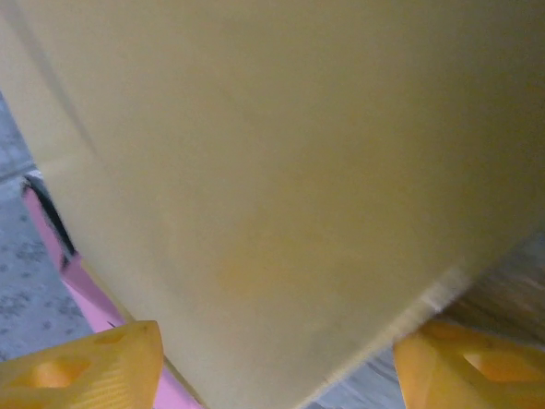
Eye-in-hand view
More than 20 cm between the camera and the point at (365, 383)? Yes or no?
no
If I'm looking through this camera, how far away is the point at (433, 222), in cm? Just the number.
7
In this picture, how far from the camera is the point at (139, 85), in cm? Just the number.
11
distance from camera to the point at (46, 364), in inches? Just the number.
3
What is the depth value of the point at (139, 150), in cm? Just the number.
13
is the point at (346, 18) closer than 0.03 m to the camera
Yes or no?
no
